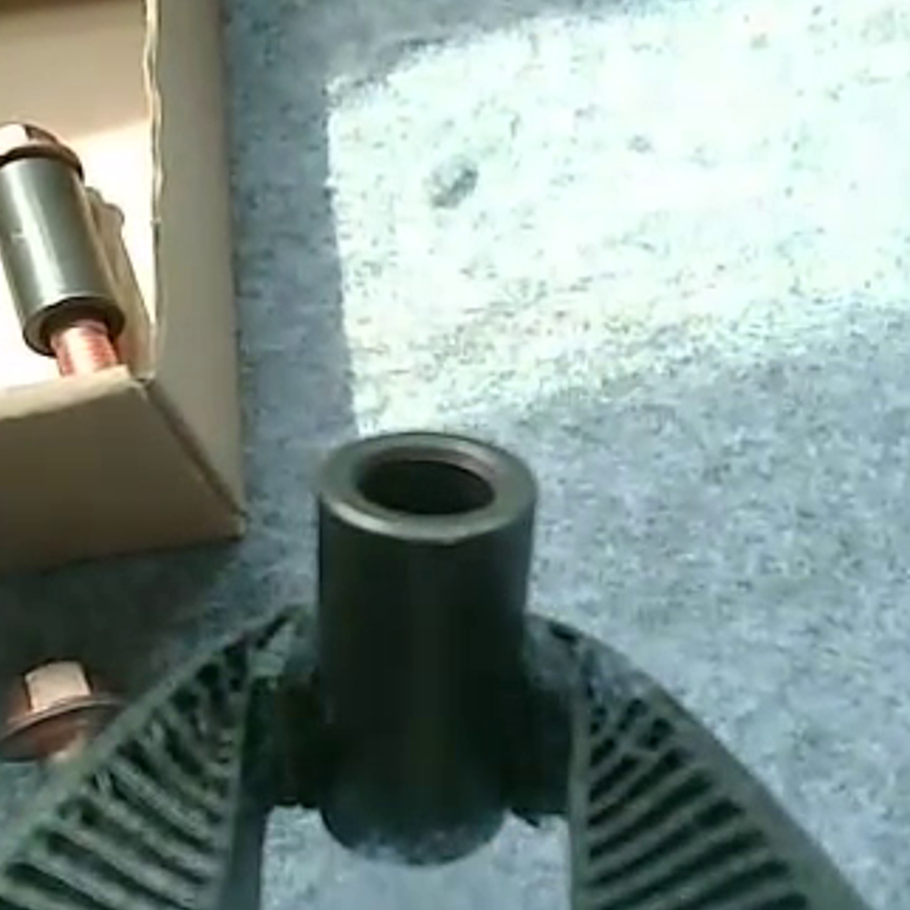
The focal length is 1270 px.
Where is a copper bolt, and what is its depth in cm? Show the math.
Position in the image: (55, 710)
Endpoints: (6, 759), (88, 677)
Span in the image = sqrt((88 - 6)**2 + (759 - 677)**2) = 116 px
Real span ~ 1.8 cm
Depth = focal length * real span / span in the image = 1270 * 1.8 / 116 = 19.7 cm
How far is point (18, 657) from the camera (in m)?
0.21
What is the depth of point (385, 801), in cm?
10.8
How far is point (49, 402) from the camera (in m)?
0.17
